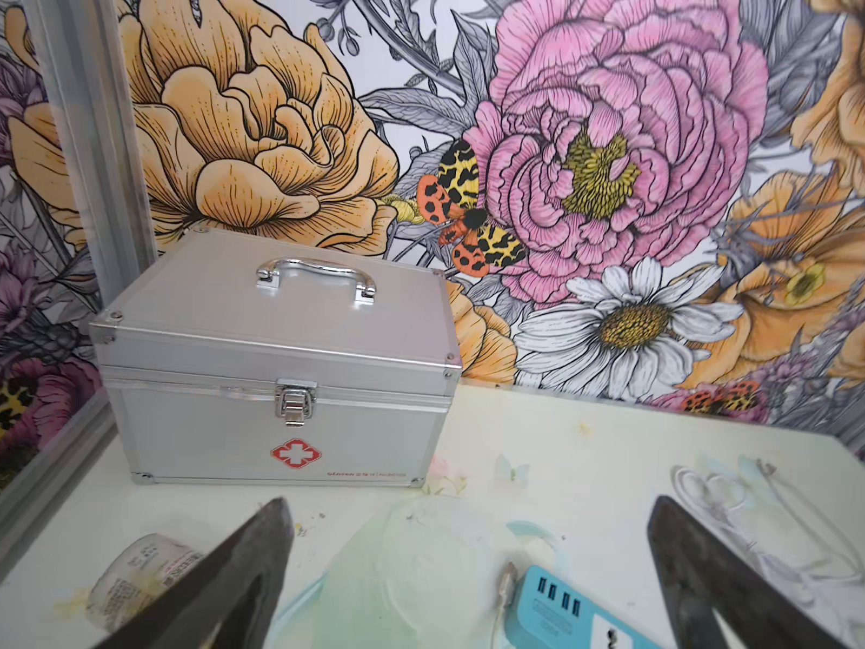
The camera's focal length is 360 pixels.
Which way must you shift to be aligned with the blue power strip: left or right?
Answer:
right
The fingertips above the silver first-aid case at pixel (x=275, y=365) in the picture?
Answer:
no
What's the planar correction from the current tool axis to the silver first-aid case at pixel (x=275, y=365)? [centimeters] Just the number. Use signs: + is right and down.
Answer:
(-14.0, 5.8)
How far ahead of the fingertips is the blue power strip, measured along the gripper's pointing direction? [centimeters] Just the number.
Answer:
10.7
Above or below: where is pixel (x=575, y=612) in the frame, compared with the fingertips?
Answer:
below
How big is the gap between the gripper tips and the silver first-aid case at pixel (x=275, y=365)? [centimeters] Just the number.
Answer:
21.5
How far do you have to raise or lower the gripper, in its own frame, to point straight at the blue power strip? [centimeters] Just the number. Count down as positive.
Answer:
26.0
